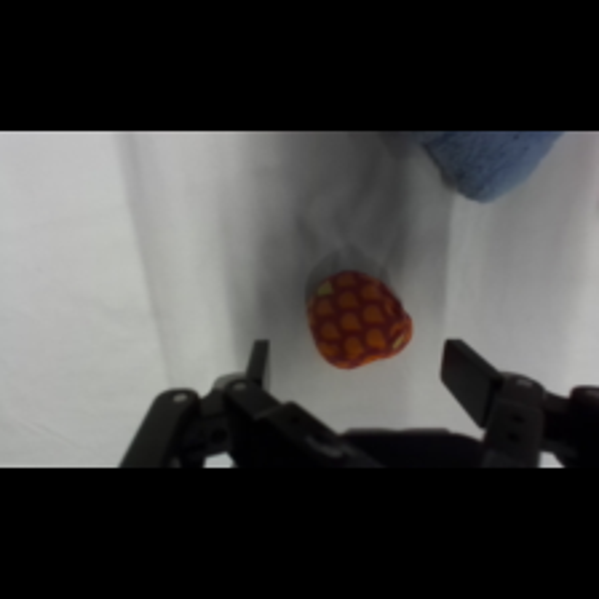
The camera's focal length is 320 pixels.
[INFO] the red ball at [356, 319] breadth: 5.7 centimeters.
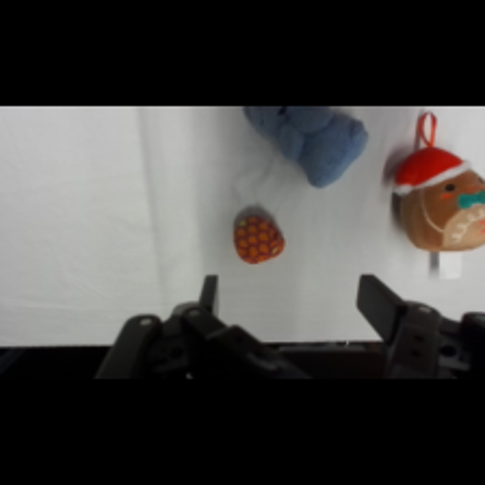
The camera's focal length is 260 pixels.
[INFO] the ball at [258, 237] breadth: 6.3 centimeters.
